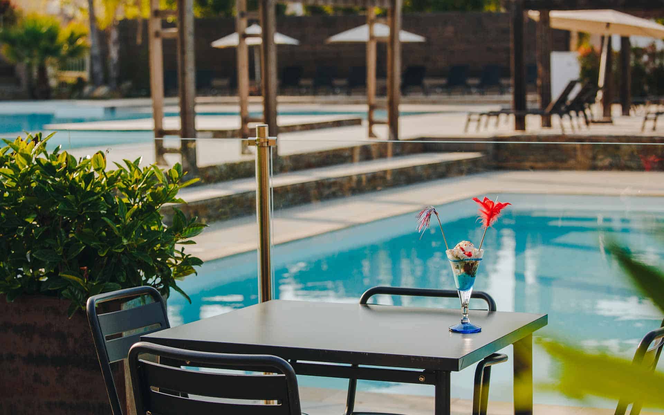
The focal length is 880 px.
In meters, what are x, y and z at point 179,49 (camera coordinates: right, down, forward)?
(-1.57, -1.63, 9.05)

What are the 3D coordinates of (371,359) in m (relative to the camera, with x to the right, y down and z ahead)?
(0.09, 0.36, 2.05)

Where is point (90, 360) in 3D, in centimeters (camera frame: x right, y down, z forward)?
(-84, 53, 306)

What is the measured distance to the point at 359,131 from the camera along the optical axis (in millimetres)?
14859

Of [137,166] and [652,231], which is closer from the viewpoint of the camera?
[652,231]

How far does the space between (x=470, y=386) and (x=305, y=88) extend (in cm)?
2246

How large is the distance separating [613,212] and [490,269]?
564 millimetres

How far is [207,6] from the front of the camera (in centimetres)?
2833

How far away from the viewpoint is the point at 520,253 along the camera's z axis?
11.2 feet

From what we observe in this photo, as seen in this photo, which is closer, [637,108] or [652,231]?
[652,231]

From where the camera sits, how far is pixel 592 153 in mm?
3381

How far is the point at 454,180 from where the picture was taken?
3.65 metres

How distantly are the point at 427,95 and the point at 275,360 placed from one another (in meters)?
22.6

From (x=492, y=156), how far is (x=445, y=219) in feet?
1.03

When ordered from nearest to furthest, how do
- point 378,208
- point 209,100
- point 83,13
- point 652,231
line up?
point 652,231, point 378,208, point 209,100, point 83,13

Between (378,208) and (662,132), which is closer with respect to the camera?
(378,208)

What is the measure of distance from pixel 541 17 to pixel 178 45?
6.89m

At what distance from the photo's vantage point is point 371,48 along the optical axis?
497 inches

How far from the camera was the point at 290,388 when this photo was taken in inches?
67.9

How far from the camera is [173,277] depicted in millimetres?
3189

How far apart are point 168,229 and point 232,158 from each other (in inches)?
34.4

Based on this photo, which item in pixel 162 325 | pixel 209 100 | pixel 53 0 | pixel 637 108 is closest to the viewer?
pixel 162 325

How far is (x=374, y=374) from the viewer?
2160 millimetres
